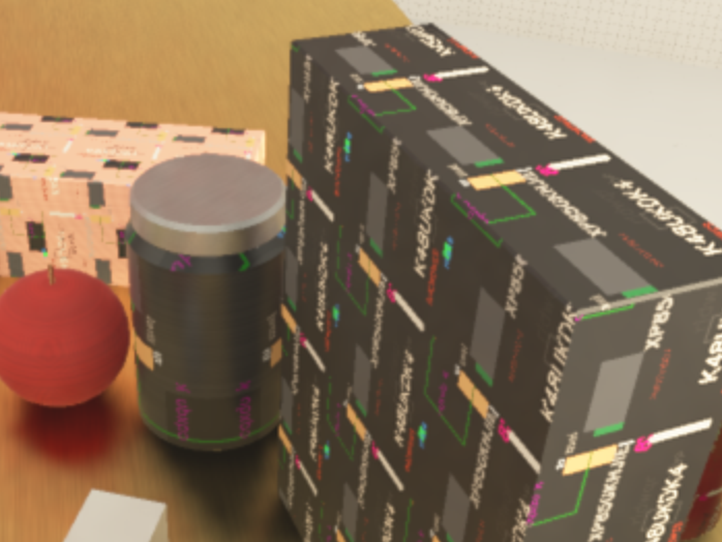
Input: Depth reading at the jar at x=207, y=298?
Output: I'd say 419mm.
Input: Which is the more distant of pixel x=435, y=42 and the box at x=491, y=396?
Output: Pixel x=435, y=42 is the more distant one.
Input: For this photo, is pixel x=619, y=286 or pixel x=118, y=94 closer to the camera?
Output: Pixel x=619, y=286 is nearer the lens.
Input: I'd like to know the distance between the jar at x=207, y=298 and the box at x=491, y=396.
Output: I get 188mm.
Input: distance pixel x=435, y=42 and pixel x=619, y=286
Output: Looks like 144mm.
Input: For this image, determine the depth of pixel x=559, y=505.
Output: Looks like 255mm.
Input: Depth estimate for pixel x=561, y=185, please.
Output: Approximately 266mm.
Input: Is pixel x=228, y=497 in excess of 910mm from the lens?
Output: No
